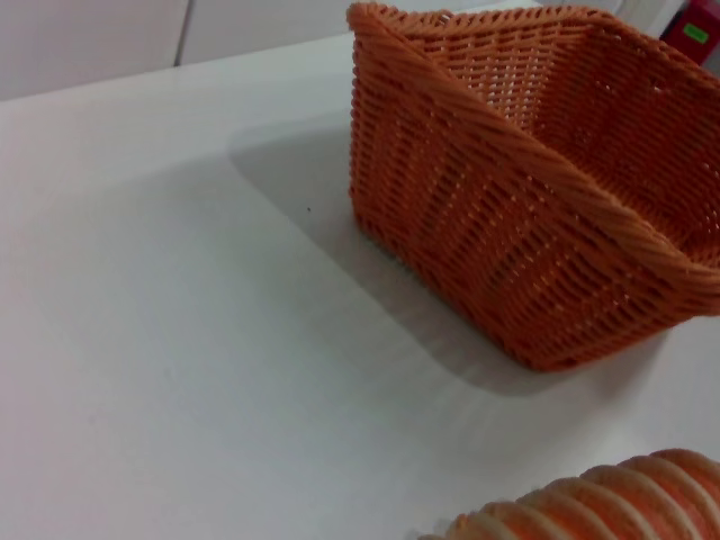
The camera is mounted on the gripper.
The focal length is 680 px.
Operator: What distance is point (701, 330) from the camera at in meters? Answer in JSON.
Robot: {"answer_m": 0.387}
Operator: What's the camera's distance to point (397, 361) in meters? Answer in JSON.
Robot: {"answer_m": 0.278}
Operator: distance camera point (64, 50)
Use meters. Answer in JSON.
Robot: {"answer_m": 0.322}
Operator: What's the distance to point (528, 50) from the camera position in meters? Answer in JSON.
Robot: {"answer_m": 0.425}
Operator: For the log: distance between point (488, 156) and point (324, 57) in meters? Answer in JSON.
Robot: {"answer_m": 0.255}
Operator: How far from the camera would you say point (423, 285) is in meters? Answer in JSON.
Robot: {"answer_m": 0.322}
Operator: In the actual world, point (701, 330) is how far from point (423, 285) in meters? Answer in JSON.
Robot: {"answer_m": 0.176}
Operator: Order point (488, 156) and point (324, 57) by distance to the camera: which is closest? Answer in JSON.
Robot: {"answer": "point (488, 156)"}
